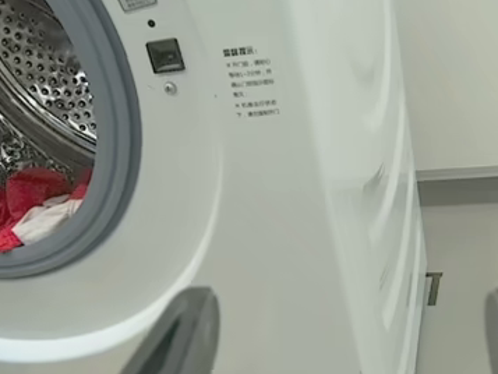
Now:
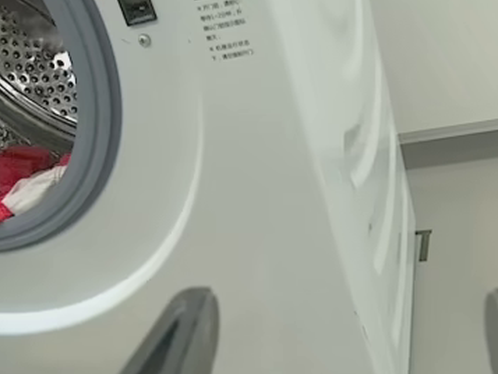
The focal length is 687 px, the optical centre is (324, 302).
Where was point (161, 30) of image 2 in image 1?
[187, 80]
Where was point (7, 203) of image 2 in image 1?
[18, 231]
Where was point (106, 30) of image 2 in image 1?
[132, 74]
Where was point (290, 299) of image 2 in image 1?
[297, 351]
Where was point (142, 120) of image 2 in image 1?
[161, 165]
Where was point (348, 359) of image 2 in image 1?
out of view
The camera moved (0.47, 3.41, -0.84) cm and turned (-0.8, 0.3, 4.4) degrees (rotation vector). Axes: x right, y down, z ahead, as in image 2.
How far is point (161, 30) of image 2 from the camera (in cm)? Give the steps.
Match in image 1: (187, 80)
Lens distortion: small
Without the rotation = (187, 80) rotated by (0.8, -0.3, -4.4) degrees = (166, 81)
Parallax in y = 81 − 30 = 51 px
Pixels from centre = 81 − 302 = -221 px
Depth = (focal length × move down − pixels from centre × move ahead) / parallax = (687 × 3.41 − (-221) × (-0.84)) / 51 = (2342.67 − 185.64) / 51 = 2157.03 / 51 = 42.3 cm
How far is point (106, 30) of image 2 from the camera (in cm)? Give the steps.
Match in image 1: (132, 74)
Lens distortion: small
Without the rotation = (132, 74) rotated by (0.8, -0.3, -4.4) degrees = (110, 79)
Parallax in y = 79 − 30 = 49 px
Pixels from centre = 79 − 302 = -223 px
Depth = (focal length × move down − pixels from centre × move ahead) / parallax = (687 × 3.41 − (-223) × (-0.84)) / 49 = (2342.67 − 187.32) / 49 = 2155.35 / 49 = 44.0 cm
